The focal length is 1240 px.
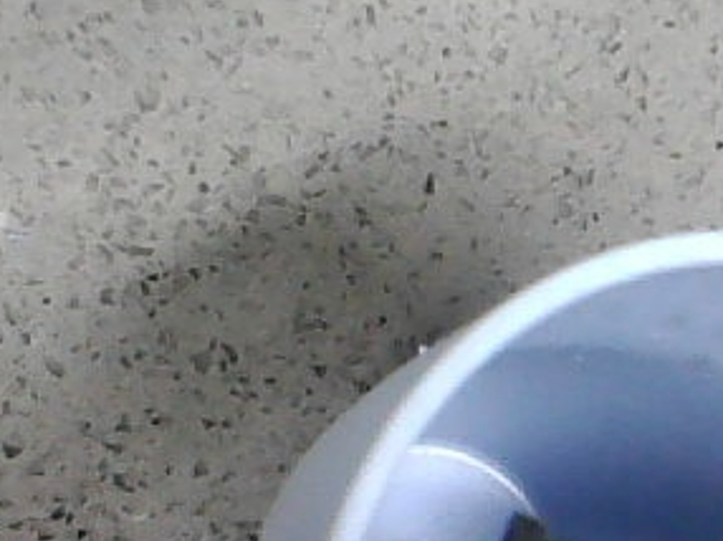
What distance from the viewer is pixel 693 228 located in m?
0.226

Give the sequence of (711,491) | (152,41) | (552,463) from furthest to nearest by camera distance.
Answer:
(152,41)
(552,463)
(711,491)

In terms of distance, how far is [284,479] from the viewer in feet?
0.656

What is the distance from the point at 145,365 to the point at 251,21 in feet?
0.202

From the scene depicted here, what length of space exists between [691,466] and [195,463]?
0.260 feet

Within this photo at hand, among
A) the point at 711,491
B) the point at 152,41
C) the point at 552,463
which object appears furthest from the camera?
the point at 152,41

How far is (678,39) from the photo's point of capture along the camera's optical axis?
0.231 meters

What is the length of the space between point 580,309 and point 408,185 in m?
0.101

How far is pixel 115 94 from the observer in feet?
0.676

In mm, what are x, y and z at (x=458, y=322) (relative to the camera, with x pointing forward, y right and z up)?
(213, 17, -9)

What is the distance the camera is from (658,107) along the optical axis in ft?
0.748

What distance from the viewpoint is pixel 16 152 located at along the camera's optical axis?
201 millimetres

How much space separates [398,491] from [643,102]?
8.4cm

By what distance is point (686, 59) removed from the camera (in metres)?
0.231

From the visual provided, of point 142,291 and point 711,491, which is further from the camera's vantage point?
point 142,291

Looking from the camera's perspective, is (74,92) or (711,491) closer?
(711,491)

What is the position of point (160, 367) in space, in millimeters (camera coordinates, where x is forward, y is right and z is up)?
(200, -33, -16)

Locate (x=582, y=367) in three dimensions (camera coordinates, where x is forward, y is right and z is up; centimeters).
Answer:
(15.8, 2.8, -1.2)

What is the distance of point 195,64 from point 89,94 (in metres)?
0.019

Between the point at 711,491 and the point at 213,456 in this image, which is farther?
the point at 213,456

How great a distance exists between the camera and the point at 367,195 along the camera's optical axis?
0.213 metres

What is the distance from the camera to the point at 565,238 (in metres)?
0.220

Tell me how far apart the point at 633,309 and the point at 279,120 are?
98 mm
